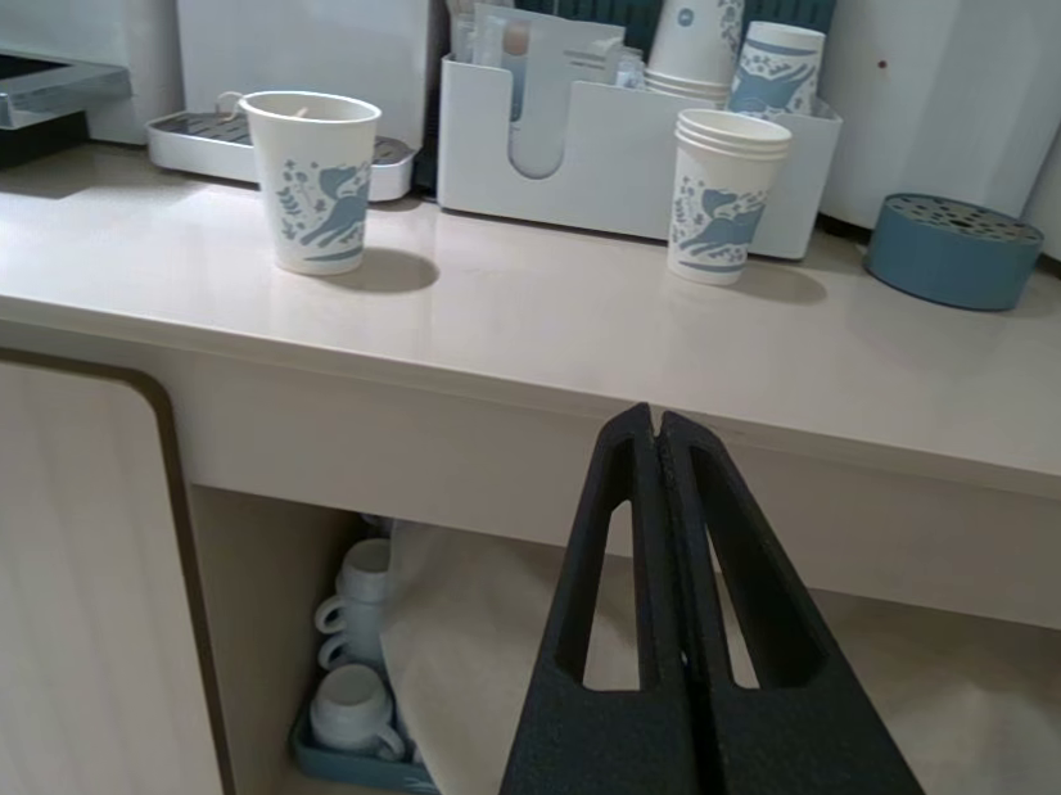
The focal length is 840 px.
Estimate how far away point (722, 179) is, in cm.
53.7
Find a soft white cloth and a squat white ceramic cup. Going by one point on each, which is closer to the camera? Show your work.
Soft white cloth: at (1025, 710), depth ≈ 68.4 cm
Squat white ceramic cup: at (728, 145), depth ≈ 52.7 cm
Depths: 52.7 < 68.4
Closer: squat white ceramic cup
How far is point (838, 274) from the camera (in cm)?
64.2
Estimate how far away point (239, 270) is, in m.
0.49
